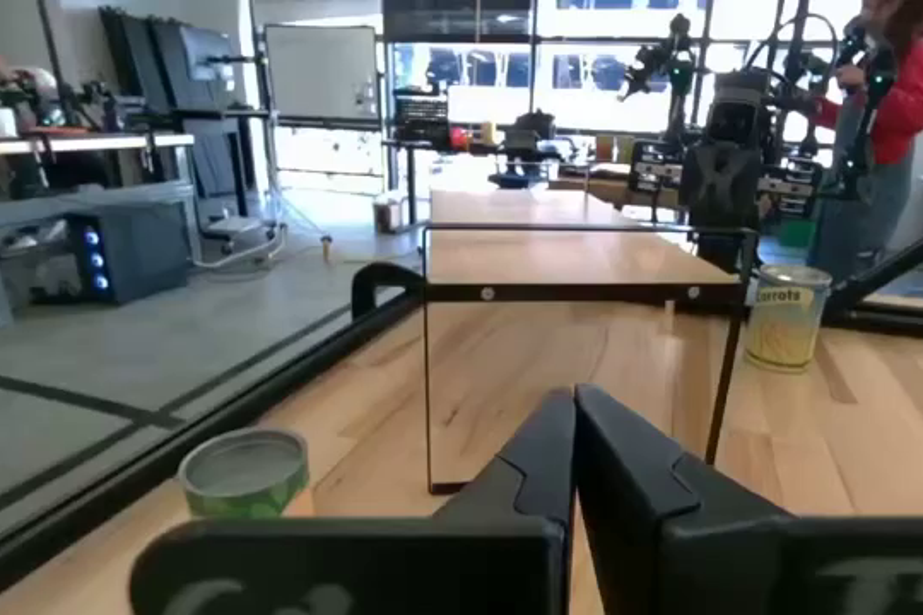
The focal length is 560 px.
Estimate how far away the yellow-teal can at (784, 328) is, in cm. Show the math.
True span ≈ 11.0 cm
Edges: (775, 370), (798, 266)
Apparent span = √((798 - 775)² + (370 - 266)²) = 107 px
Distance = focal length × true span / apparent span = 560 × 11.0 / 107 = 57.6 cm
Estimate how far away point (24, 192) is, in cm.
277.3
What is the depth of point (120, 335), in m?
2.643
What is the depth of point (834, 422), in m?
0.479
